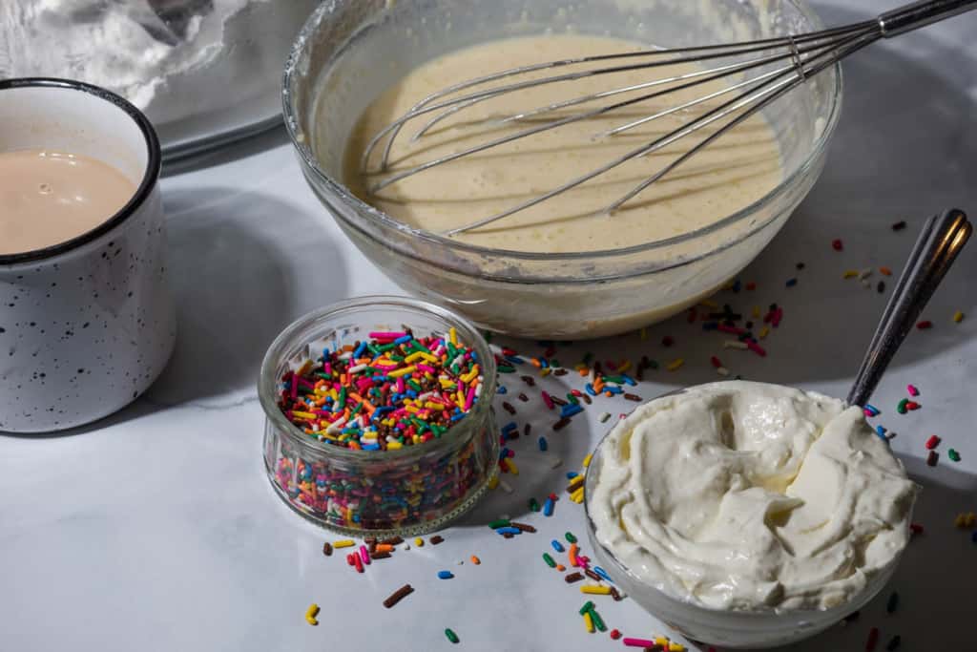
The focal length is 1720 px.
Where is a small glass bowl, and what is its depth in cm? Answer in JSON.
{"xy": [377, 474], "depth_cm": 57.8}
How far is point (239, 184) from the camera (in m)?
0.723
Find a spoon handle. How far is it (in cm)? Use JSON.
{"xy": [910, 294], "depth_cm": 58.9}
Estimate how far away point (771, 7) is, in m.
0.698
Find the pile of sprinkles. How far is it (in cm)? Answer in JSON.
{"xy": [384, 390], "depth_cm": 60.9}
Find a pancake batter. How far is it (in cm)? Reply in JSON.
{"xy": [559, 156], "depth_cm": 66.9}
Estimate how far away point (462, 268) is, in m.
0.596
